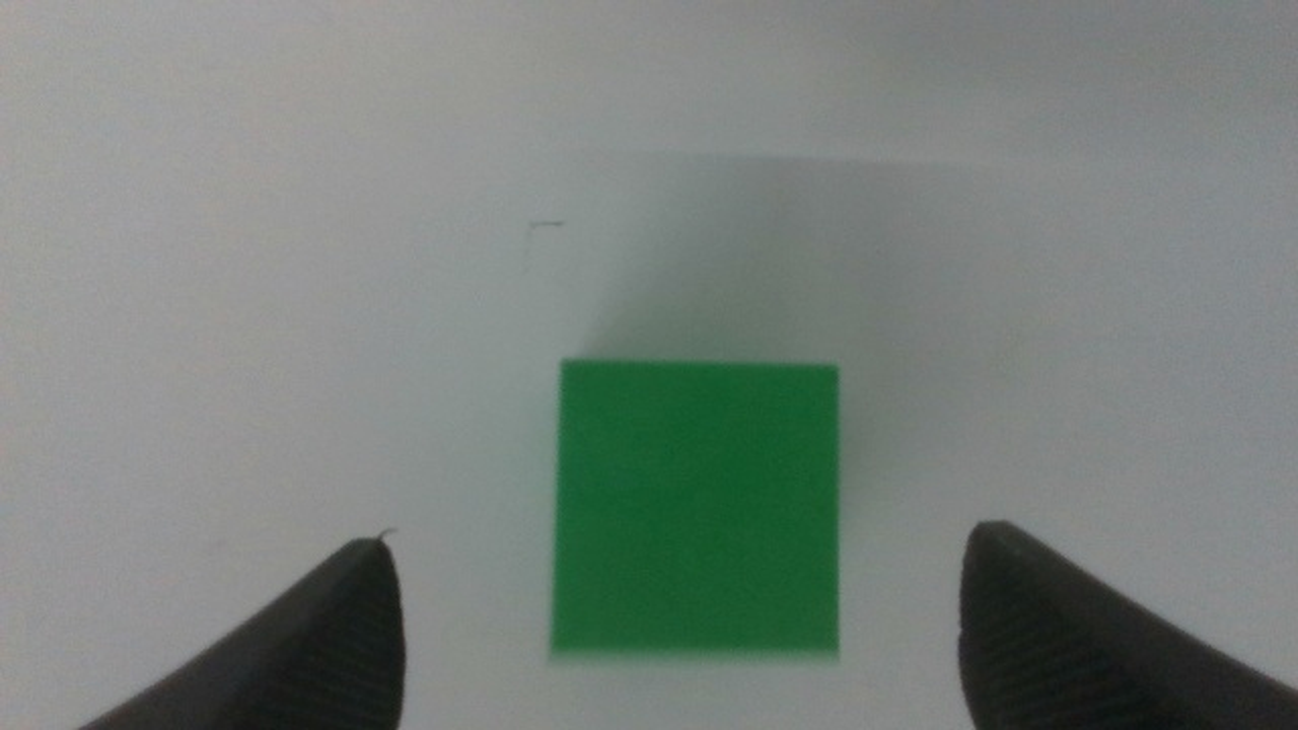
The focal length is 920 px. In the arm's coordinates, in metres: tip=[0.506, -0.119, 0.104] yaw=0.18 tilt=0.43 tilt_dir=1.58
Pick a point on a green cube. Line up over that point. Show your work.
Green cube: pixel (696, 526)
Where the gripper would land: (667, 552)
Error right in the image ~ 0.006 m
Error up in the image ~ 0.004 m
Image right, in the arm's axes = (cos(yaw), sin(yaw)) = (cos(0.18), sin(0.18)) = (0.984, 0.179)
Image up, in the arm's axes = (-sin(yaw), cos(yaw)) = (-0.179, 0.984)
Move = error right * image right + error up * image up = 0.006 * (0.984, 0.179) + 0.004 * (-0.179, 0.984) = (0.005, 0.005) m
Goal = tip + move = (0.506, -0.119) + (0.005, 0.005) = (0.511, -0.114) m
Length of the move = sqrt(0.005**2 + 0.005**2) = 0.007 m
Lined up before moving (within 0.02 m)? 0.007 < 0.02, so yes
